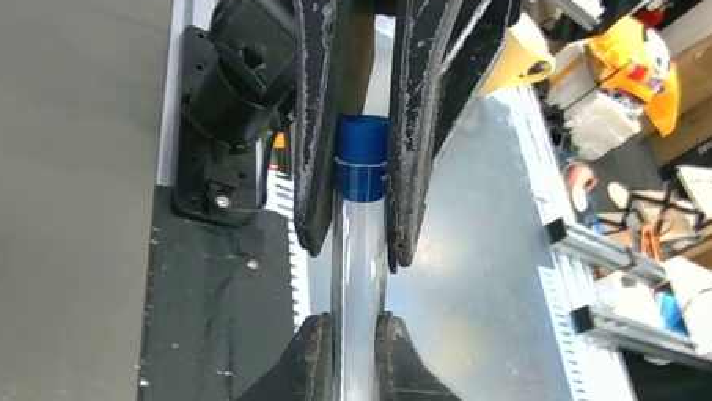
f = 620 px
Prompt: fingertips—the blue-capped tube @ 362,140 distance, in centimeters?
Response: around 4.9 centimeters

